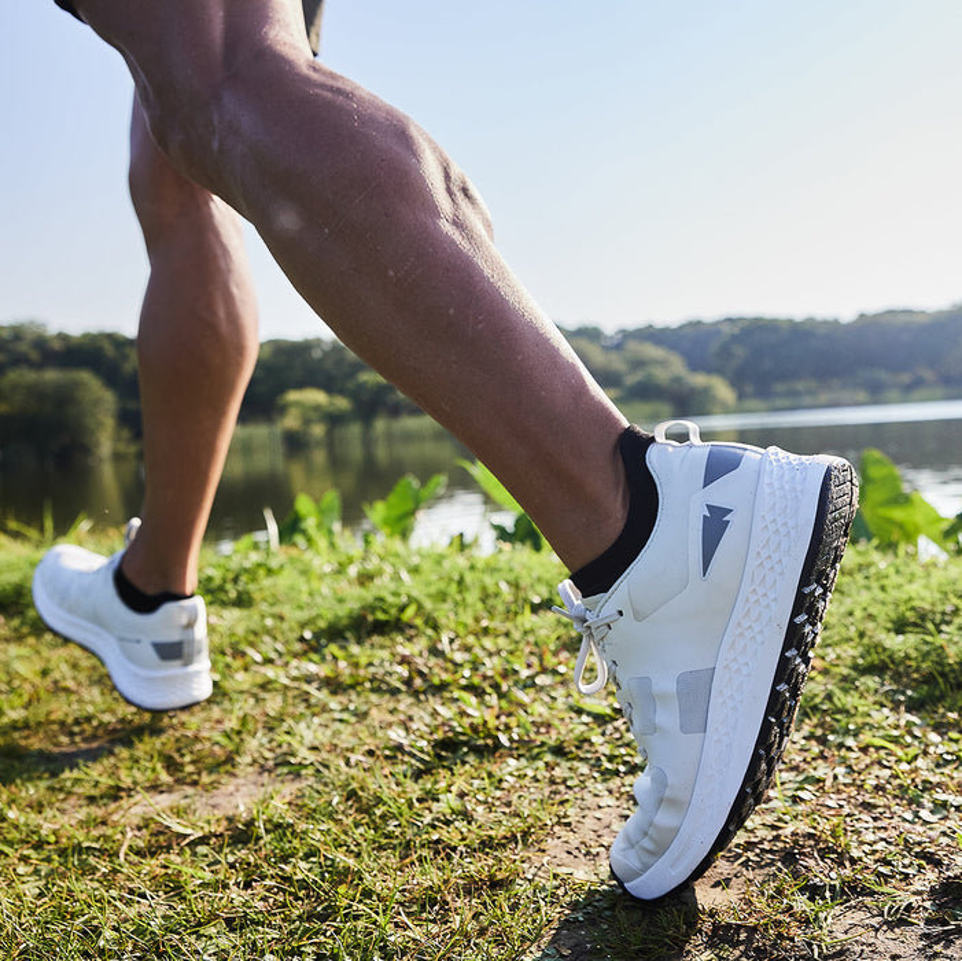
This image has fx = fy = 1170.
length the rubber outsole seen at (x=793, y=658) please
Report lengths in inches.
Around 11.1 inches.
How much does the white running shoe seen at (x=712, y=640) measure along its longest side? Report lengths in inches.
Around 11.2 inches.
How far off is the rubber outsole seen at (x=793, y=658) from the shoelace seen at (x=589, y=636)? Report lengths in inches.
Around 5.1 inches.
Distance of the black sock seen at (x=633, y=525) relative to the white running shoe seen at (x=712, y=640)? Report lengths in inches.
Around 3.4 inches.
